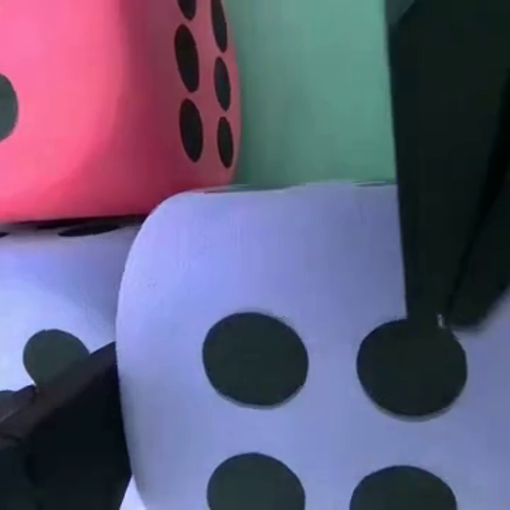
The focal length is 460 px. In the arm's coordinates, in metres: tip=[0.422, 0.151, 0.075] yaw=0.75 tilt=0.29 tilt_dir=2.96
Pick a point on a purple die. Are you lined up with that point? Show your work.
Purple die: at (339, 354)
Where the gripper would land: (329, 339)
Offset right in the image ≈ 0.004 m
Offset up in the image ≈ 0.007 m (measured in the arm's xy plane; from this camera angle, the point appears below the landing spot)
Image right, in the arm's axes = (cos(yaw), sin(yaw)) = (cos(0.75), sin(0.75)) = (0.732, 0.682)
Image up, in the arm's axes = (-sin(yaw), cos(yaw)) = (-0.682, 0.732)
Move = offset right · image right + offset up · image up = 0.004 · (0.732, 0.682) + 0.007 · (-0.682, 0.732) = (-0.002, 0.008) m
Goal = tip + move = (0.422, 0.151) + (-0.002, 0.008) = (0.420, 0.159) m
Length of the move = √((-0.002)² + 0.008²) = 0.008 m
Lined up (within 0.02 m)? 0.008 < 0.02, so yes
